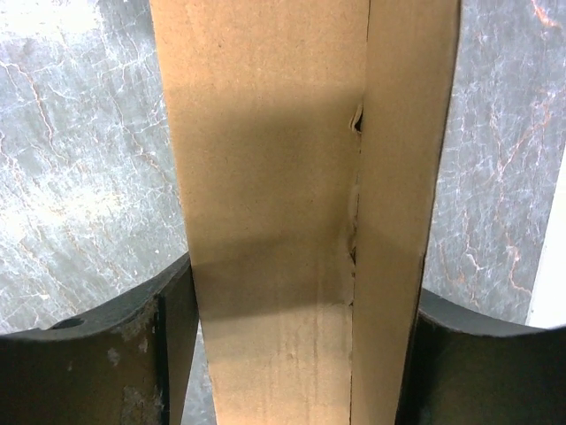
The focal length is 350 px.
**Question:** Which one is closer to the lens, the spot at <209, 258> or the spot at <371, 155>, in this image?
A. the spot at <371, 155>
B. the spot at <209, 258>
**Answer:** A

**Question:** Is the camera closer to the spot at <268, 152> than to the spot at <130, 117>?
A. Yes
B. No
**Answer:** A

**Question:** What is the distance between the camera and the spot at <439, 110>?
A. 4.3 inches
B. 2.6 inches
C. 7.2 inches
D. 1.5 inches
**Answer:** B

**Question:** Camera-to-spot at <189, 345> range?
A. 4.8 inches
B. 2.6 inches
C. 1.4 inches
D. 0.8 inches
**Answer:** A

